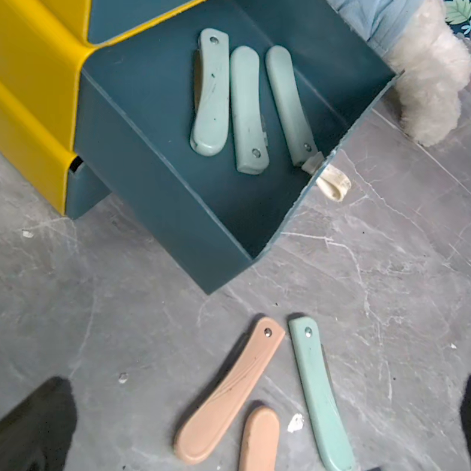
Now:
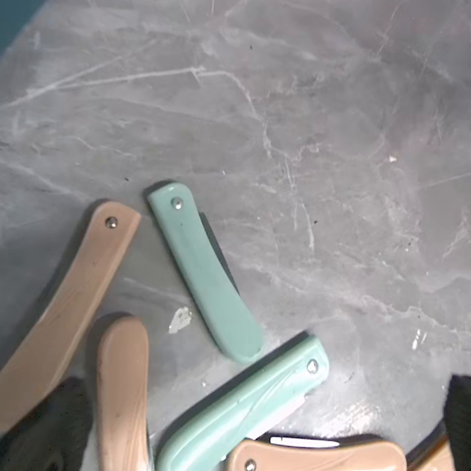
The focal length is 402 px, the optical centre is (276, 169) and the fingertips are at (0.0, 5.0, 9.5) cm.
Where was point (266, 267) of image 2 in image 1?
[357, 403]
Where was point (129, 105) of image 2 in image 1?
[284, 252]
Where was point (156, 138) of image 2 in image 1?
[297, 280]
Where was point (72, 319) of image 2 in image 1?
[237, 395]
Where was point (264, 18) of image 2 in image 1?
[373, 214]
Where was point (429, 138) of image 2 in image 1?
out of view
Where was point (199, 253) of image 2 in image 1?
[318, 374]
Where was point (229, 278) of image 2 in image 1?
[335, 402]
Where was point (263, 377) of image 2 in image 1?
out of view
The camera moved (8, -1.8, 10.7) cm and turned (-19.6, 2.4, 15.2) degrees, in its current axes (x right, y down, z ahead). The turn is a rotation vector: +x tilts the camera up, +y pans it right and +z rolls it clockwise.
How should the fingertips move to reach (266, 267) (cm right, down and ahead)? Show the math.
In image 1: (357, 403)
Lens distortion: small
With the camera's turn undone = (357, 403) rotated by (19.6, -2.4, -15.2) degrees = (366, 222)
Disparity in x = 366 − 266 = 100 px
Pixels from centre = 366 − 276 = 90 px
Depth = (focal length × move right − pixels from centre × move ahead) / disparity = (402 × 8 − 90 × 10.7) / 100 = (3216 − 963) / 100 = 2253 / 100 = 22.5 cm
Right of the camera ≈ -0.6 cm
Down from the camera ≈ 5.2 cm
Offset = (right, down, depth) − fingertips = (-0.6, 5.2, 22.5) − (0.0, 5.0, 9.5) = (-0.6, 0.2, 13.0) cm
If I closed now, would that point be between the fingertips? no
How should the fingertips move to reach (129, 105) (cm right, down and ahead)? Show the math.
In image 1: (284, 252)
Lens distortion: small
With the camera's turn undone = (284, 252) rotated by (19.6, -2.4, -15.2) degrees = (270, 112)
Disparity in x = 270 − 129 = 141 px
Pixels from centre = 270 − 276 = -6 px
Depth = (focal length × move right − pixels from centre × move ahead) / disparity = (402 × 8 − (-6) × 10.7) / 141 = (3216 − (-64.2)) / 141 = 3280.2 / 141 = 23.3 cm
Right of the camera ≈ -8.5 cm
Down from the camera ≈ -3.4 cm
Offset = (right, down, depth) − fingertips = (-8.5, -3.4, 23.3) − (0.0, 5.0, 9.5) = (-8.5, -8.4, 13.8) cm
If I closed now, would that point be between the fingertips? no
